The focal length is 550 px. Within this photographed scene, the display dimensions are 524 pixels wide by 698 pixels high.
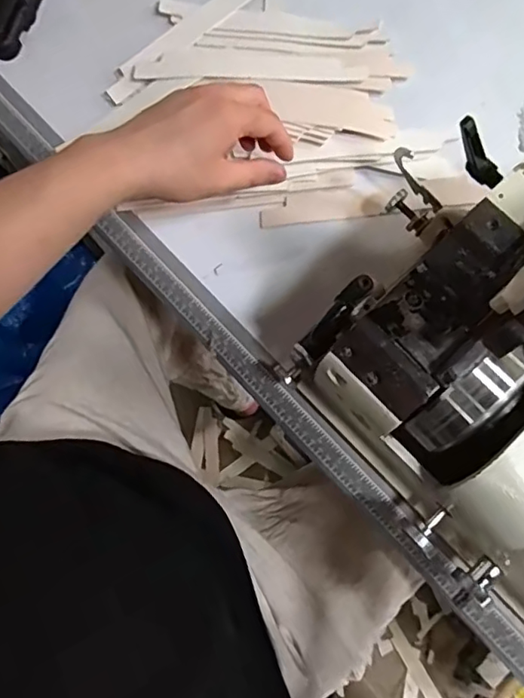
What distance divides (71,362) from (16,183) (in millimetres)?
283

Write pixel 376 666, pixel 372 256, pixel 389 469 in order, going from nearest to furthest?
pixel 389 469 < pixel 372 256 < pixel 376 666

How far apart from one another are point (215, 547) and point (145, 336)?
27.1 centimetres

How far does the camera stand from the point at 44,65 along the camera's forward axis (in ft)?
1.94

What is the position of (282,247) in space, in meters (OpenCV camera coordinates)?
(0.020, -0.099, 0.538)

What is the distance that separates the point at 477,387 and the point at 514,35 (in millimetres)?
428

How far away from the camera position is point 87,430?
58.3 cm

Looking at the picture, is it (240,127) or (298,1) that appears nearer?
(240,127)

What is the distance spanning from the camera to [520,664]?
458mm

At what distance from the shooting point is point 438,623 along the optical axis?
1.11 m

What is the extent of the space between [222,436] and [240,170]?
0.83 meters

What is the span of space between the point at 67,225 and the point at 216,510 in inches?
11.39

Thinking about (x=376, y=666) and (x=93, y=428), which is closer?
(x=93, y=428)

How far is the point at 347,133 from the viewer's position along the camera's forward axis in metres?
0.53

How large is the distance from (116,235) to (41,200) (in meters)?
0.16

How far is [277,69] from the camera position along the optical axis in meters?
0.55

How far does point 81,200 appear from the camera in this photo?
0.41 meters

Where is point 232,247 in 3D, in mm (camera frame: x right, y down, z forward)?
(-28, -98, 538)

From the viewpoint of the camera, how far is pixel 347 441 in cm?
48.2

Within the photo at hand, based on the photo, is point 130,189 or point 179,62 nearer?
point 130,189

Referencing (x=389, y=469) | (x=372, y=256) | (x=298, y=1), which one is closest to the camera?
(x=389, y=469)

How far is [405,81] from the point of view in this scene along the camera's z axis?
0.55 meters

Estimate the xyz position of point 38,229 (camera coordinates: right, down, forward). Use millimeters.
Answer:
(-158, -84, 399)
